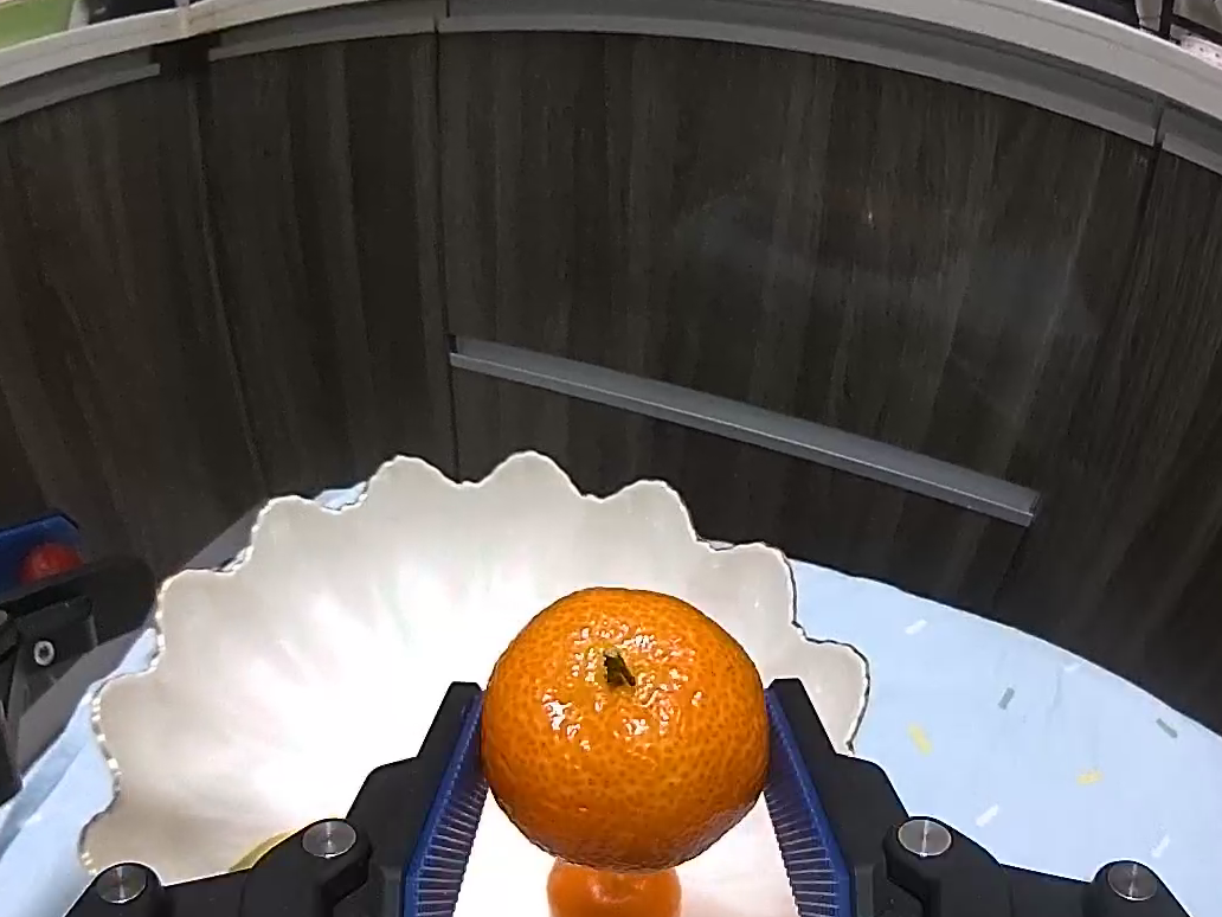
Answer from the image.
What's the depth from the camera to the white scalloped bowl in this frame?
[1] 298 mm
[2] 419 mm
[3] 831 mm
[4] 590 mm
[1] 298 mm
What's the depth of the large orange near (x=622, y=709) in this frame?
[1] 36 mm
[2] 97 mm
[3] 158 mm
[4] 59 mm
[2] 97 mm
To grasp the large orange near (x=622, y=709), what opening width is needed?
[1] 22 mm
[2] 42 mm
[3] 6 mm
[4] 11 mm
[2] 42 mm
